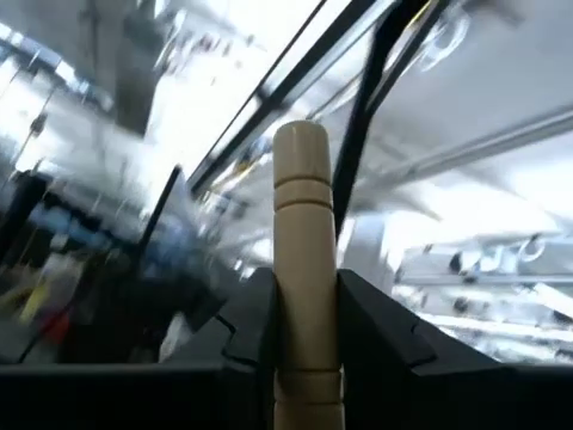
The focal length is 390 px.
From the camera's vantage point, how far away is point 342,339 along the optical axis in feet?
0.30

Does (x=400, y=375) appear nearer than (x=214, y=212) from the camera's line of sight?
Yes

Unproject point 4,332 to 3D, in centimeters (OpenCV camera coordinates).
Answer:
(-74.2, 30.9, 97.3)

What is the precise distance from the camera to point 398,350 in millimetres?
63

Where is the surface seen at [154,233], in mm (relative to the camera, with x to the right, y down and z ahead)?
(-309, 43, 892)

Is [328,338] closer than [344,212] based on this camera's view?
Yes

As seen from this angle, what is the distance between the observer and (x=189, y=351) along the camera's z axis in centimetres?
6.2

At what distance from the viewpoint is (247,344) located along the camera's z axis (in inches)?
2.53

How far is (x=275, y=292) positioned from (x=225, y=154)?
10.781 ft

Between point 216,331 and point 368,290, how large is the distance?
38mm

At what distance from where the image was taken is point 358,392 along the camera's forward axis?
0.263 feet

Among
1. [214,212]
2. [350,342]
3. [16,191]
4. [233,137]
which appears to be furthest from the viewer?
[214,212]

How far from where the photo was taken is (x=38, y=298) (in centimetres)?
118.5

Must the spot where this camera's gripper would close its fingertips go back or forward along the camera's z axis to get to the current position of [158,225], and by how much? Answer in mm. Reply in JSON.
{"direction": "forward", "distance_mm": 786}

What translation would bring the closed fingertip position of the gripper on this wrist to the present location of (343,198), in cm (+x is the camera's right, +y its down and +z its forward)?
(9.8, -5.0, 61.0)

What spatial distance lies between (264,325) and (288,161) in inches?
2.03

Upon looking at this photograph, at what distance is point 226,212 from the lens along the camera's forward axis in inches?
201.86

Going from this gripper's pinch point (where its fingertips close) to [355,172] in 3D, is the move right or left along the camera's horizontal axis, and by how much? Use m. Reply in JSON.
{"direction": "right", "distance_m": 0.122}

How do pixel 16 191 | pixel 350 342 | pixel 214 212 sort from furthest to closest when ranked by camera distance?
pixel 214 212, pixel 16 191, pixel 350 342

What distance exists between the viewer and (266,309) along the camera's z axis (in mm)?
79

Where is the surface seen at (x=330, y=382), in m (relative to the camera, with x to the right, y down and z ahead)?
(0.010, 0.037, 0.086)

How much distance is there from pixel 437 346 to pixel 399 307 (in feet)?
0.06

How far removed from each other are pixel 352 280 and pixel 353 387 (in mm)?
25

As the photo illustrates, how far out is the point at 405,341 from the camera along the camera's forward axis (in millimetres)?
67

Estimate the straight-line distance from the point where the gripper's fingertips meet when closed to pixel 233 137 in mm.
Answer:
3034

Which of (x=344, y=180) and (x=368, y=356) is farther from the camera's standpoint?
(x=344, y=180)

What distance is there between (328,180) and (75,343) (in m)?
1.18
